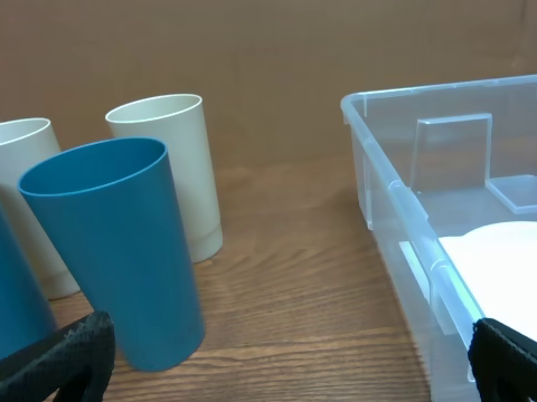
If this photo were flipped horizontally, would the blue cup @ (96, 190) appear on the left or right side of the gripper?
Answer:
Right.
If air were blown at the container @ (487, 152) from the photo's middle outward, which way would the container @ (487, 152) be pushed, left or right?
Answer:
Right.
